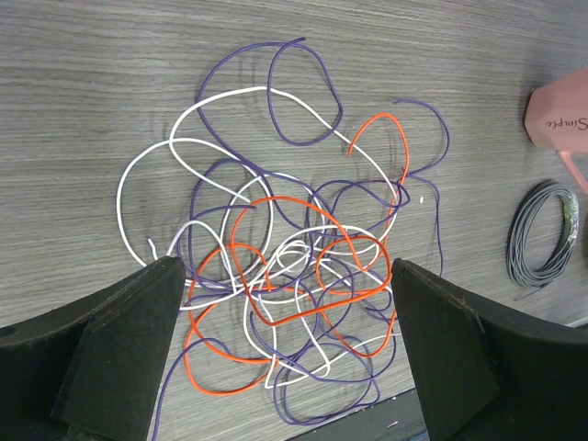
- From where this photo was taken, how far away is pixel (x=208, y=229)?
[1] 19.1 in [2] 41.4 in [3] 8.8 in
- [3]
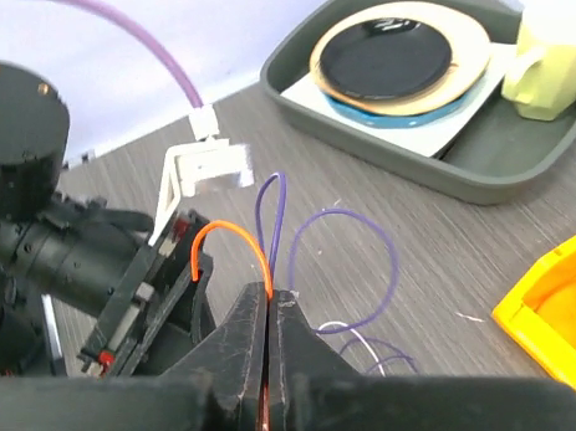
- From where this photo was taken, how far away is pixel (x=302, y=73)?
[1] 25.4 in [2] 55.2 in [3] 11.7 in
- [1]
